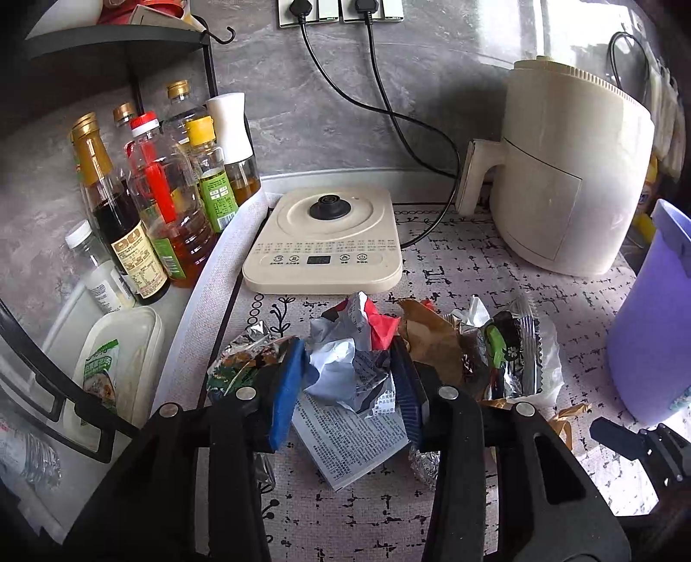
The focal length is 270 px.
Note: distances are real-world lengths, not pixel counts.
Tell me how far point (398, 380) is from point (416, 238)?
24.5 cm

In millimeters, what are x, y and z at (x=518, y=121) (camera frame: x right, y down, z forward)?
(211, -188, 230)

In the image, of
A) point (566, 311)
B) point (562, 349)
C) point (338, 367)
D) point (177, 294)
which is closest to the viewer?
point (338, 367)

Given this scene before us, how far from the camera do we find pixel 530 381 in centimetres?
10.1

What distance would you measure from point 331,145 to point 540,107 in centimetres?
31.2

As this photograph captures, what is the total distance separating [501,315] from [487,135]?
1.249 ft

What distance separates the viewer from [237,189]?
348mm

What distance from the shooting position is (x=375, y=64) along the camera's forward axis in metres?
0.287

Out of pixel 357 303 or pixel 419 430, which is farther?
pixel 357 303

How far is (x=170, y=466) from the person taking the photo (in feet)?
0.143

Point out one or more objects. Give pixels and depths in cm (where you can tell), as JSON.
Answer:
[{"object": "white lidded tub", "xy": [117, 355]}, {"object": "flat printed box", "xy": [350, 432], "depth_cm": 15.0}, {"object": "foil packet", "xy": [514, 350], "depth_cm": 11.5}, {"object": "cream induction hob", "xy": [324, 242], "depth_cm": 30.1}, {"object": "crumpled printed paper wad", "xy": [352, 368], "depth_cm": 11.6}, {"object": "snack wrapper", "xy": [242, 363]}]

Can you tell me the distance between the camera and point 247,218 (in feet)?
1.180

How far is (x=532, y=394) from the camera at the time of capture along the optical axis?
9.8 centimetres

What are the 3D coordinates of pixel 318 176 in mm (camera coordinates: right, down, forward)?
(-44, -164, 411)

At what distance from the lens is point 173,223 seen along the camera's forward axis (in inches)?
9.72

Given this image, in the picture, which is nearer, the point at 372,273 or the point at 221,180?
the point at 372,273

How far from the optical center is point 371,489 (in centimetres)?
13.6

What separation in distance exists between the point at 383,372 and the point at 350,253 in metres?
0.181
